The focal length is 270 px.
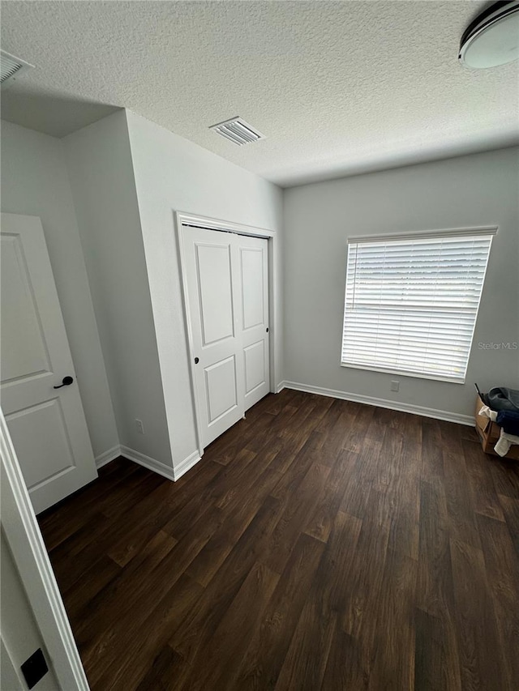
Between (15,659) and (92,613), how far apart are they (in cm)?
117

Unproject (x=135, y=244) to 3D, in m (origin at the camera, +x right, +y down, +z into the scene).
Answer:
(-0.85, -0.70, 1.88)

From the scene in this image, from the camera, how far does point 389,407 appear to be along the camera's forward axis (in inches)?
131

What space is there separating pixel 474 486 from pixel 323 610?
157cm

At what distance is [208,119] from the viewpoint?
5.84 ft

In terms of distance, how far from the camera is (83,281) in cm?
224

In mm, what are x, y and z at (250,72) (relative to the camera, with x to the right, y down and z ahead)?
(-46, -1360, 1357)

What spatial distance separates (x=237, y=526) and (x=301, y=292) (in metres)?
2.69

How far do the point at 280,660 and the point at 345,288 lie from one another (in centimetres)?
310

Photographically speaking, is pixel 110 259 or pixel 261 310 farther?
pixel 261 310

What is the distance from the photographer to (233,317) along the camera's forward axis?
112 inches

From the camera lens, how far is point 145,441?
2395 millimetres

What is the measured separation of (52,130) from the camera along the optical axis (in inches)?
74.2

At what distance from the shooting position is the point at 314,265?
3.42m

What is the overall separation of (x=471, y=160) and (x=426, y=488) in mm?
2892

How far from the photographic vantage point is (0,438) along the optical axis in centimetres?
54

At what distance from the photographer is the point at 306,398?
12.1 feet

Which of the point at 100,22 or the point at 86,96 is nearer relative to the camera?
the point at 100,22

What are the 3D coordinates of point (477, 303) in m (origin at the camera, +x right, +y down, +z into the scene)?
(2.14, -0.41, 2.68)

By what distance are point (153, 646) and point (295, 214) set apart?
3.84m

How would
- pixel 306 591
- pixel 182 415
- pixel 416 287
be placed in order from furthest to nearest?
1. pixel 416 287
2. pixel 182 415
3. pixel 306 591

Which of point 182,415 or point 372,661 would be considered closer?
point 372,661

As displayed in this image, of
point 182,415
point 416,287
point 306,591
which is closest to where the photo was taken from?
point 306,591
